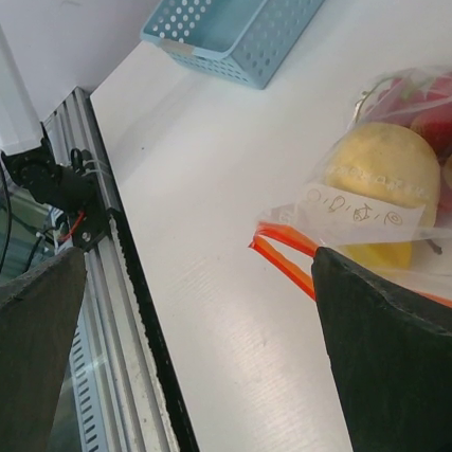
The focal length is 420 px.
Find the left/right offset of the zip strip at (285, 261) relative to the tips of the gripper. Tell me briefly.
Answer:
Approximately 67 mm right.
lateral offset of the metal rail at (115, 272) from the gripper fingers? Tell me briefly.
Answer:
113 mm left, more or less.
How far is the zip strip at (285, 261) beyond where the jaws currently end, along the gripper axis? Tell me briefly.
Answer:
90 mm along the approach axis.
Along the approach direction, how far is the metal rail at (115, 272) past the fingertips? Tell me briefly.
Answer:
198 mm.
